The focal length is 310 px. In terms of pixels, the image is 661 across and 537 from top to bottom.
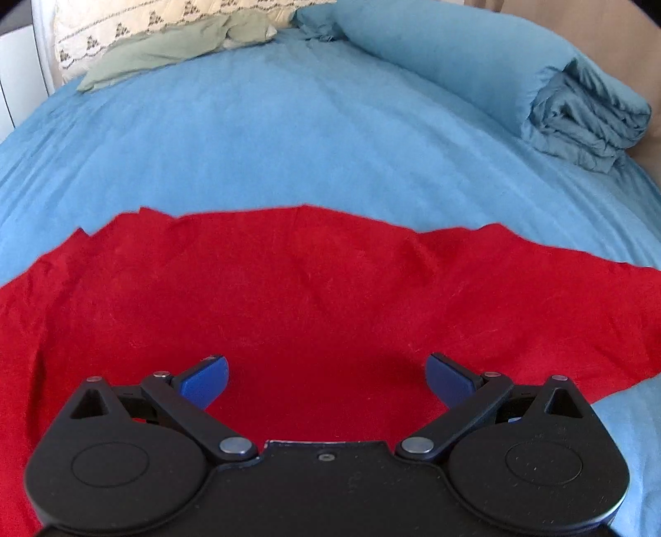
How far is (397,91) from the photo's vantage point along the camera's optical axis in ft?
1.30

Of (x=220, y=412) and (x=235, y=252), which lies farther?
(x=235, y=252)

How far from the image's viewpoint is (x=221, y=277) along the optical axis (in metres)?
0.18

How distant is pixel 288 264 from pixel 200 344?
71 mm

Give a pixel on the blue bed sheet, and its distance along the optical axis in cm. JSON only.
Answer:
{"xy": [289, 136], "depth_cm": 30.1}

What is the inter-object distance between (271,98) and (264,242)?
0.31 m

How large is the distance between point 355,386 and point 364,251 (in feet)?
0.28

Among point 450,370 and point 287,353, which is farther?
point 287,353

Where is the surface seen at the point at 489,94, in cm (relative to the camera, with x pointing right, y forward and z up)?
(21.9, 31.6, 25.7)

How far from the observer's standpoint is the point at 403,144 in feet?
0.97

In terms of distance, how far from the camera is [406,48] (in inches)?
17.25

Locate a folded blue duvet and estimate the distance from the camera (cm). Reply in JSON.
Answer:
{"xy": [517, 70], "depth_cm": 26.2}

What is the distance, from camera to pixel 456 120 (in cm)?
33.7

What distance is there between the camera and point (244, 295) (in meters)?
0.17

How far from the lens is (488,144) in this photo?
0.30 meters

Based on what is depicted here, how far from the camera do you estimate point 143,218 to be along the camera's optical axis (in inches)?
8.30

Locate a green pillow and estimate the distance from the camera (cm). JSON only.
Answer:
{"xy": [178, 46], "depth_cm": 63.8}

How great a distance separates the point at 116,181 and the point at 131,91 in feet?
1.54

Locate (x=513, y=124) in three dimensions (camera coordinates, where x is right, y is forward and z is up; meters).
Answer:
(0.240, 0.306, 0.206)

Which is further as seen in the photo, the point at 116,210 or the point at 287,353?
the point at 116,210
